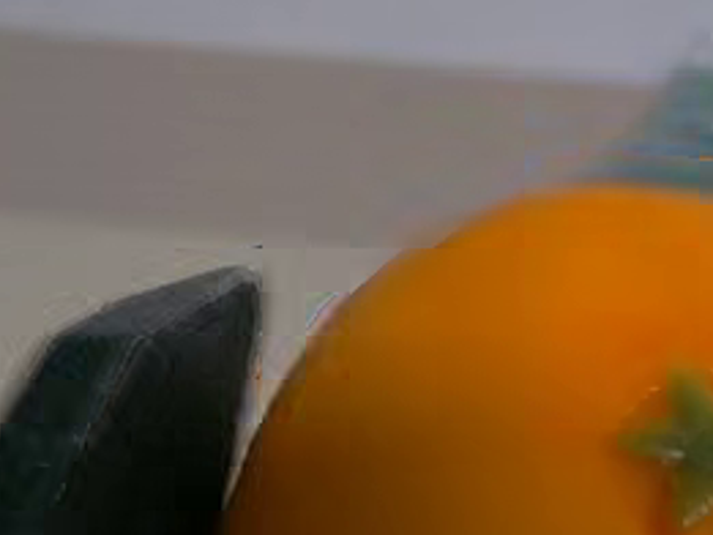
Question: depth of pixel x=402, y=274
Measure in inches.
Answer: about 3.3 in

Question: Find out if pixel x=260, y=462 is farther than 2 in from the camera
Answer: yes

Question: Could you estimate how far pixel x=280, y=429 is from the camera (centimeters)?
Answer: about 7.9 cm

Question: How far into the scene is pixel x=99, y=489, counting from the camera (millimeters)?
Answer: about 70 mm

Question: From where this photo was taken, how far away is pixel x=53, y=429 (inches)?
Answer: about 2.7 in

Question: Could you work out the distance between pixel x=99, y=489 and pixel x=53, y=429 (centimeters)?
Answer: about 0.5 cm

